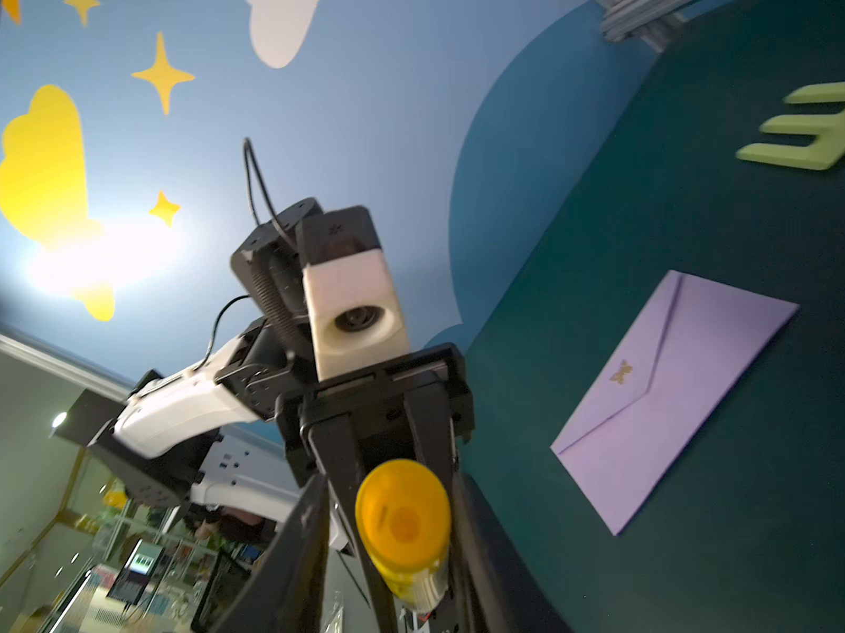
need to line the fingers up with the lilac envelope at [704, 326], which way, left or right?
right

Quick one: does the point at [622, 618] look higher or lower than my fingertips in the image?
lower

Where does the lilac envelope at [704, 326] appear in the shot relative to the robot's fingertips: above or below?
above

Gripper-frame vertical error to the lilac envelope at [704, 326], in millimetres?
down 74 millimetres

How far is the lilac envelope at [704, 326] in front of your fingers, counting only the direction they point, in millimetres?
207 millimetres

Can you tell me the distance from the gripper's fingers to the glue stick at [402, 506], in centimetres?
0.4 centimetres

